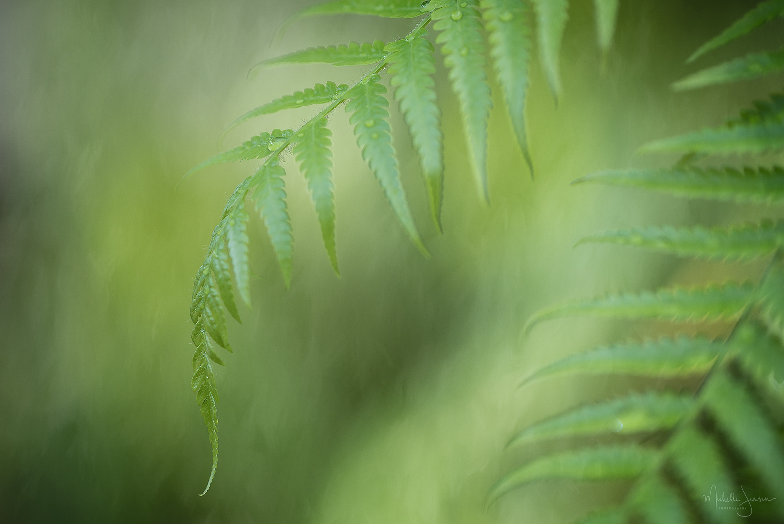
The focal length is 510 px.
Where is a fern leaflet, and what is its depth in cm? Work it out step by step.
Pixel: (661, 304)
Opposite edges: (528, 321), (753, 297)
Size in the image = sqrt((753 - 528)**2 + (321 - 297)**2) = 226 px
Real size ~ 5.5 cm
Distance from the camera = focal length * real size / size in the image = 510 * 5.5 / 226 = 12.4 cm
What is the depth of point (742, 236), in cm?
12.2
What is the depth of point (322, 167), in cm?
15.5
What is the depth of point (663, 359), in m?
0.12
